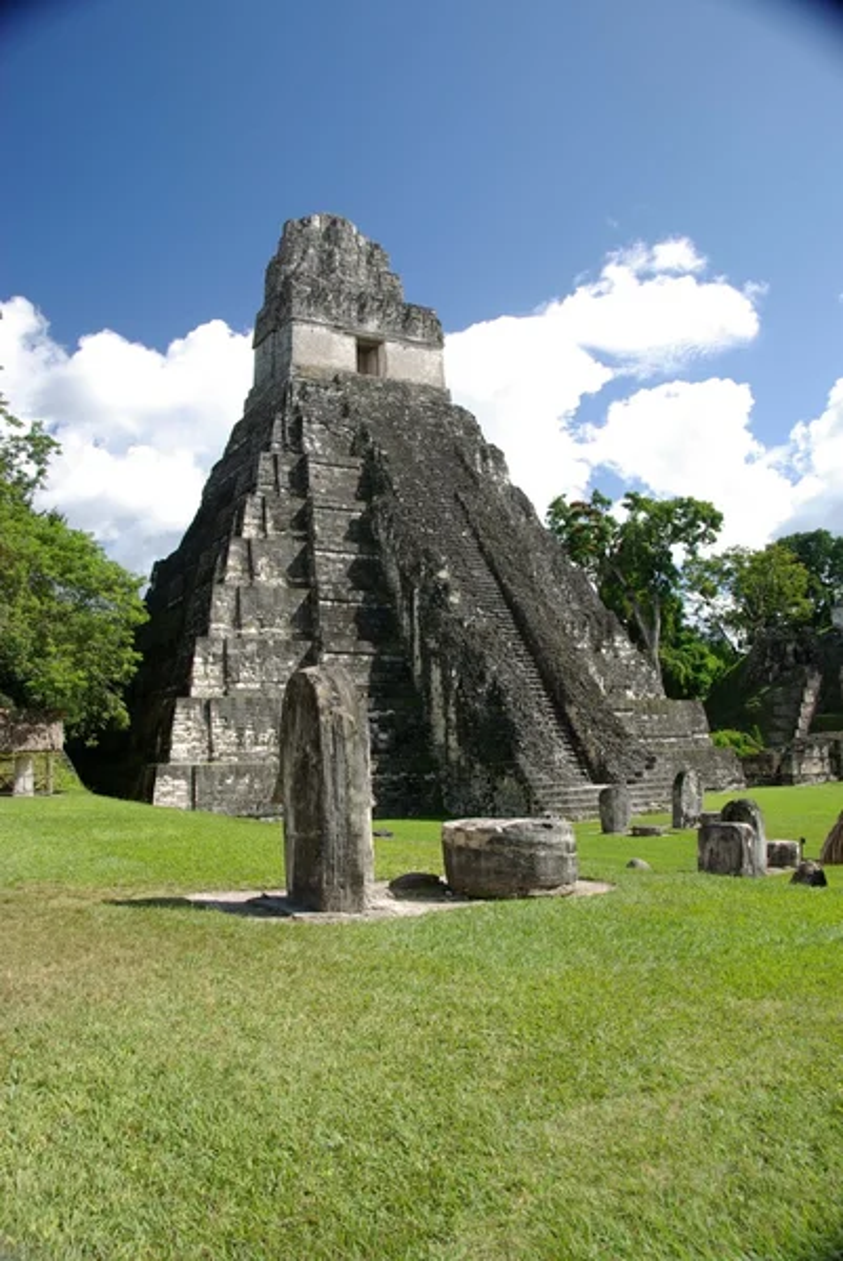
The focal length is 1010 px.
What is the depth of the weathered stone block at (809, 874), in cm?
856.2
